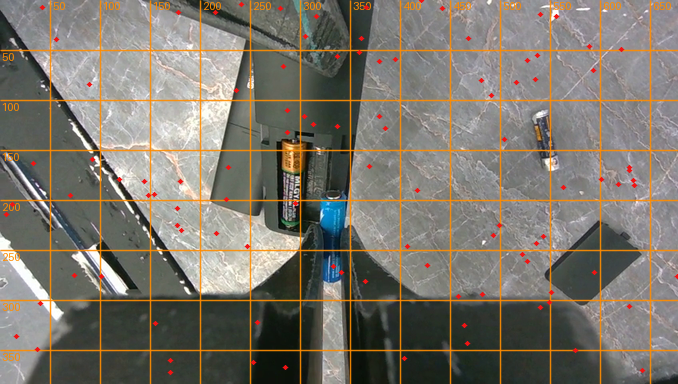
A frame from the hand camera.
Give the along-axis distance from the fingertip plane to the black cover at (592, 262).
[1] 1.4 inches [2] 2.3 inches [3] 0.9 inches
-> 1
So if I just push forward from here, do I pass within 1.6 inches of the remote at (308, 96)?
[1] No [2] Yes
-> 1
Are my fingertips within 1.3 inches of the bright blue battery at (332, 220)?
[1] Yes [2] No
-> 1
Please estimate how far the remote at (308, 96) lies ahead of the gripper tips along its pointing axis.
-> 0.7 inches.
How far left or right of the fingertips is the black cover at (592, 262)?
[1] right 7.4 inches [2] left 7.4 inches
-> 1
